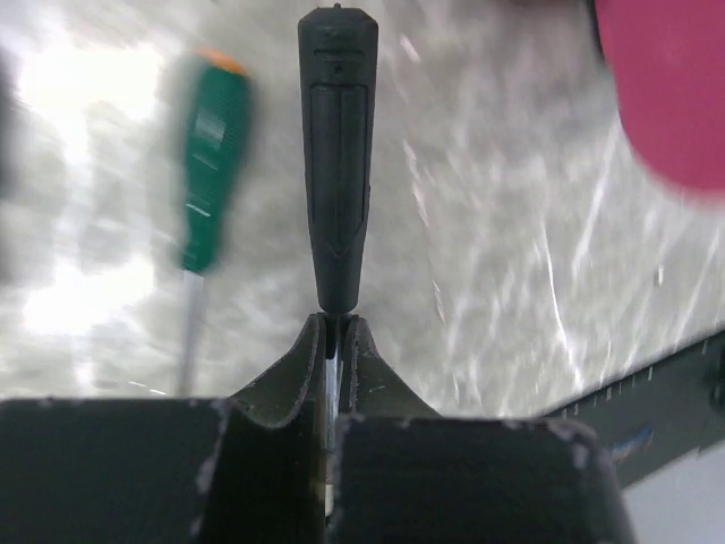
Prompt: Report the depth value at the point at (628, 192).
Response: 282 mm

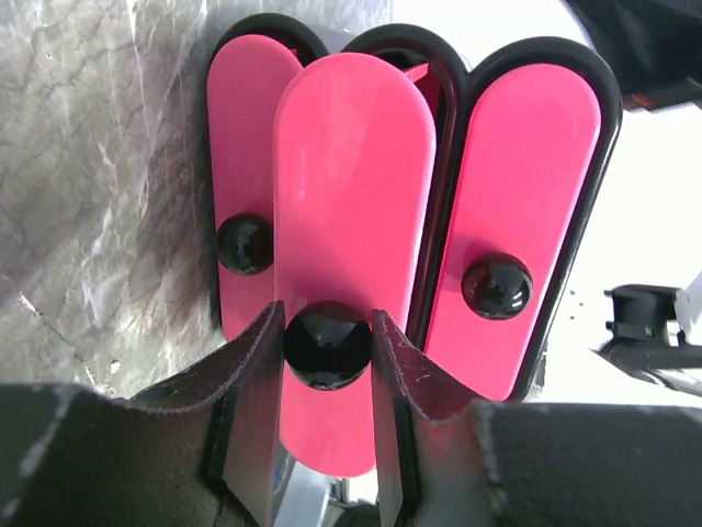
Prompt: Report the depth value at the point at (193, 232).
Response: 222 mm

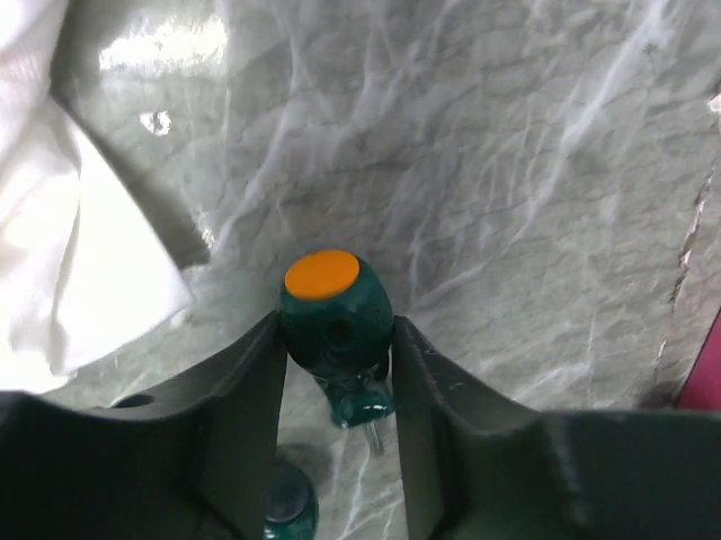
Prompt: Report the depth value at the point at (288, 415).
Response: 176 mm

